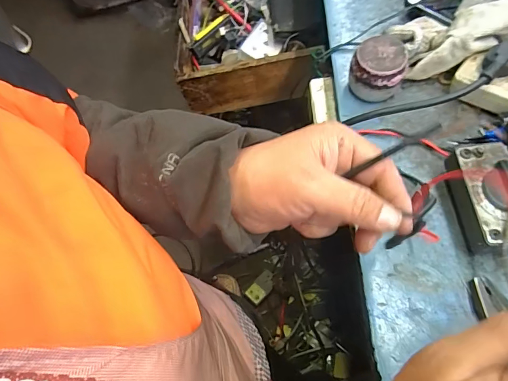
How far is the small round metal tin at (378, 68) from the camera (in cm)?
43.8
